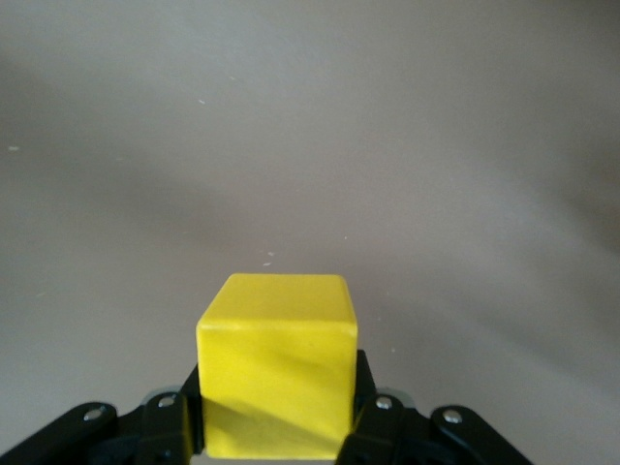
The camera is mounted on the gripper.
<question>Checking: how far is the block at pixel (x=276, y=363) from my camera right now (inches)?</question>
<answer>Looks like 4.6 inches.</answer>
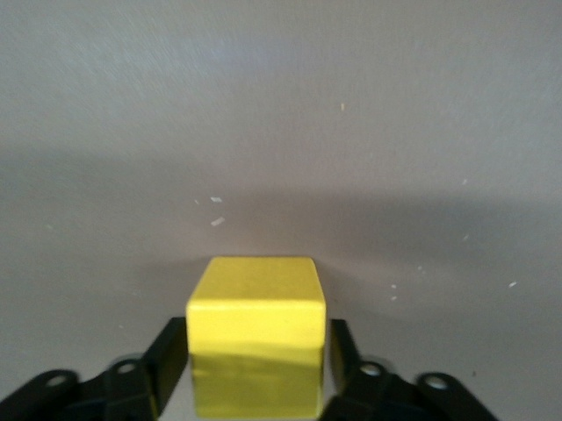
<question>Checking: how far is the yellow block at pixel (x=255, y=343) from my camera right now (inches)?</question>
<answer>Looks like 4.8 inches.</answer>
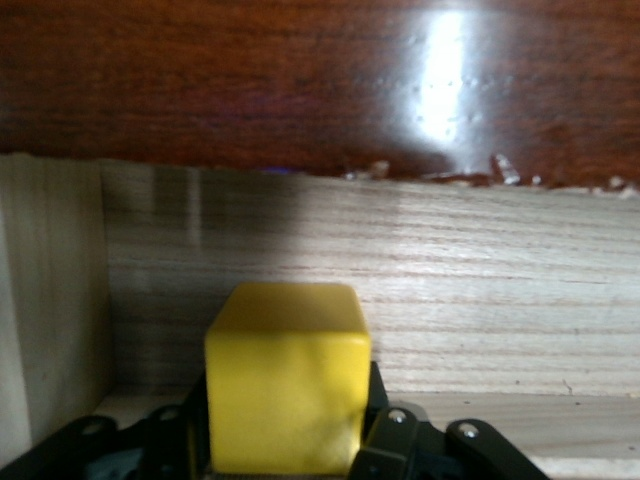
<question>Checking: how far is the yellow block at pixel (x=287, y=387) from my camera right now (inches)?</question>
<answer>Looks like 4.6 inches.</answer>
